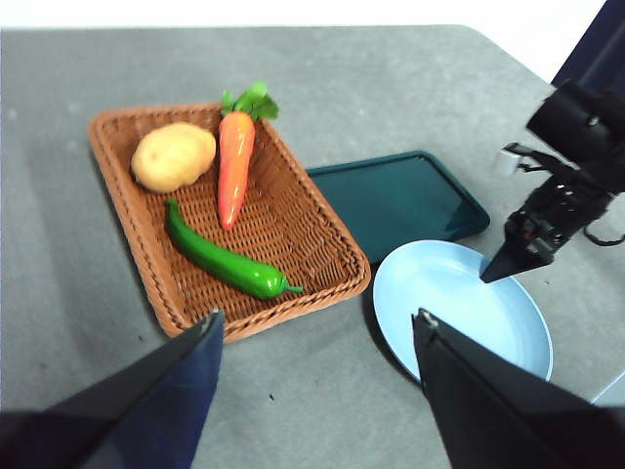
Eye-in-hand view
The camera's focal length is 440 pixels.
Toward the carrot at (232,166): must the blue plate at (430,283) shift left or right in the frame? left
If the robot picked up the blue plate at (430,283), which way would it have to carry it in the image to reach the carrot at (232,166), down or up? up
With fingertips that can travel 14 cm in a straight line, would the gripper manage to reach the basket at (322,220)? No
